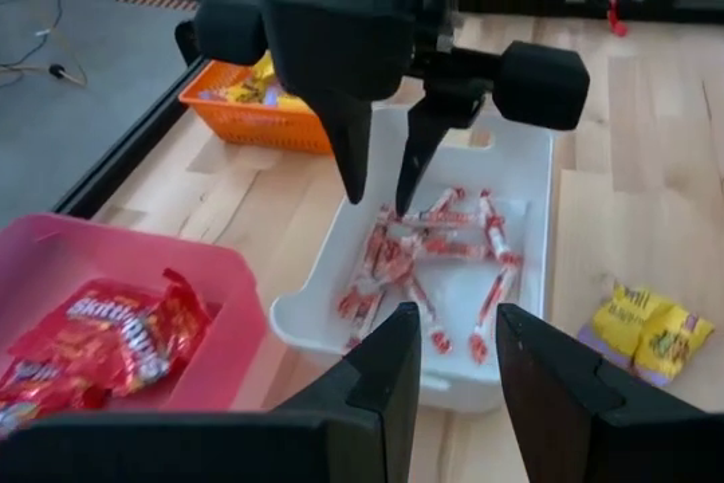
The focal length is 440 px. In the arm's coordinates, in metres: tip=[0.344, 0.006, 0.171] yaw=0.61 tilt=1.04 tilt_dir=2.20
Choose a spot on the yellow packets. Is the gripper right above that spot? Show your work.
Yellow packets: pixel (650, 336)
Going straight down, the gripper lands at: (453, 477)
Offset right in the image ≈ 0.125 m
Offset up in the image ≈ 0.070 m
Image right, in the arm's axes = (cos(yaw), sin(yaw)) = (cos(0.61), sin(0.61)) = (0.820, 0.573)
Image up, in the arm's axes = (-sin(yaw), cos(yaw)) = (-0.573, 0.820)
Move = offset right × image right + offset up × image up = 0.125 × (0.820, 0.573) + 0.070 × (-0.573, 0.820) = (0.062, 0.129) m
Target = tip + move = (0.344, 0.006) + (0.062, 0.129) = (0.406, 0.135) m
Distance to move = √(0.062² + 0.129²) = 0.143 m
Lined up (within 0.02 m)? 0.143 ≥ 0.02, so no
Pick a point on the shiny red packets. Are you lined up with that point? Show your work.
Shiny red packets: pixel (101, 329)
Going straight down, the gripper lands at: (453, 477)
Offset right in the image ≈ -0.240 m
Offset up in the image ≈ 0.091 m
Image right, in the arm's axes = (cos(yaw), sin(yaw)) = (cos(0.61), sin(0.61)) = (0.820, 0.573)
Image up, in the arm's axes = (-sin(yaw), cos(yaw)) = (-0.573, 0.820)
Move = offset right × image right + offset up × image up = -0.240 × (0.820, 0.573) + 0.091 × (-0.573, 0.820) = (-0.249, -0.063) m
Target = tip + move = (0.344, 0.006) + (-0.249, -0.063) = (0.095, -0.057) m
Distance to move = √((-0.249)² + (-0.063)²) = 0.257 m
Lined up (within 0.02 m)? 0.257 ≥ 0.02, so no
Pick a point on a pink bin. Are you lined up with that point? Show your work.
Pink bin: pixel (67, 260)
Going straight down, the gripper lands at: (453, 477)
Offset right in the image ≈ -0.284 m
Offset up in the image ≈ 0.144 m
Image right, in the arm's axes = (cos(yaw), sin(yaw)) = (cos(0.61), sin(0.61)) = (0.820, 0.573)
Image up, in the arm's axes = (-sin(yaw), cos(yaw)) = (-0.573, 0.820)
Move = offset right × image right + offset up × image up = -0.284 × (0.820, 0.573) + 0.144 × (-0.573, 0.820) = (-0.315, -0.045) m
Target = tip + move = (0.344, 0.006) + (-0.315, -0.045) = (0.029, -0.039) m
Distance to move = √((-0.315)² + (-0.045)²) = 0.318 m
Lined up (within 0.02 m)? 0.318 ≥ 0.02, so no
